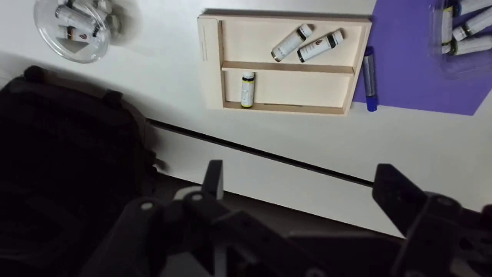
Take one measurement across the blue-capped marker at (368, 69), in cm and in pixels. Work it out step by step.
Actual span ~ 12.8 cm
Edges: (367, 46), (372, 111)
Span in pixels = sqrt((372 - 367)**2 + (111 - 46)**2) = 65 px
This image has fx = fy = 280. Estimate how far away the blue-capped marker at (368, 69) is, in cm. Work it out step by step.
Distance from the camera = focal length * actual span / span in pixels = 280 * 12.8 / 65 = 55.1 cm
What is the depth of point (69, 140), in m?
0.55
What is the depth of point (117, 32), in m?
0.52
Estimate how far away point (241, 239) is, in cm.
8.5
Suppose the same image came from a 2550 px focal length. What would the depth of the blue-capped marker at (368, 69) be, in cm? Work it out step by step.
Distance from the camera = focal length * actual span / span in pixels = 2550 * 12.8 / 65 = 502.2 cm
